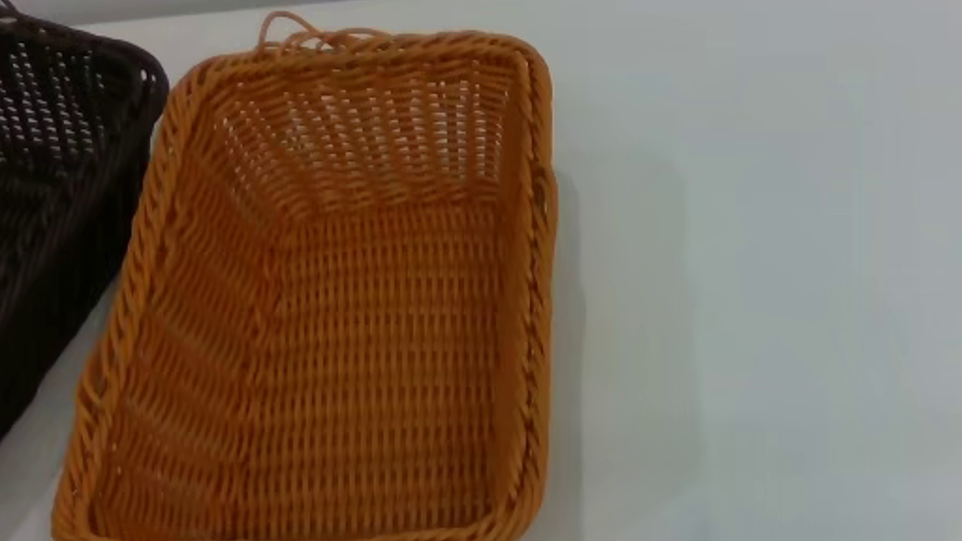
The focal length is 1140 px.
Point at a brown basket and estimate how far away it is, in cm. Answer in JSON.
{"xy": [325, 310], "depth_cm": 60.8}
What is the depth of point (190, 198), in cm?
57.4
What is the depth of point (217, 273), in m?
0.586
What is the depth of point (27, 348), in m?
0.567
